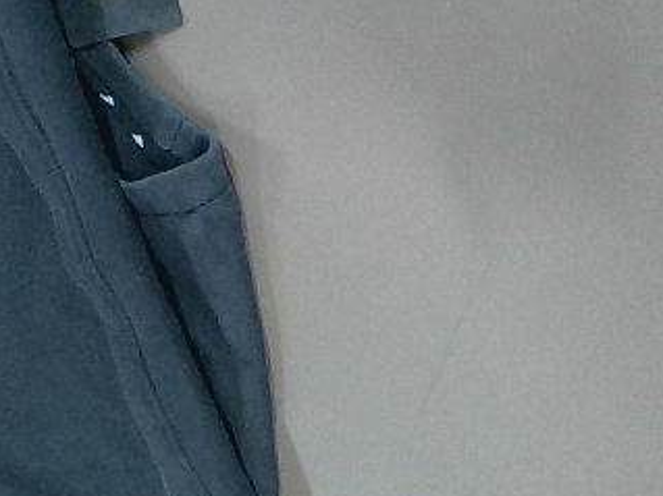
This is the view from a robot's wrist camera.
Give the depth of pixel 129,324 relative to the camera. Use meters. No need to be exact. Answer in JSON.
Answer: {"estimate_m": 0.34}
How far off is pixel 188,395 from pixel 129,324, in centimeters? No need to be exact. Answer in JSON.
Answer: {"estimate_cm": 3}
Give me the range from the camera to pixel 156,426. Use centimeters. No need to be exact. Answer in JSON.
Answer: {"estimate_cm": 35}
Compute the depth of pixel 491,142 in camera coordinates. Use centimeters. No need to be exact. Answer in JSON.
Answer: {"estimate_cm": 29}
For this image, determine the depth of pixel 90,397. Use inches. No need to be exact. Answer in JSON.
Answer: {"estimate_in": 14}
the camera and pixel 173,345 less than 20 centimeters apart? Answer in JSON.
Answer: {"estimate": false}
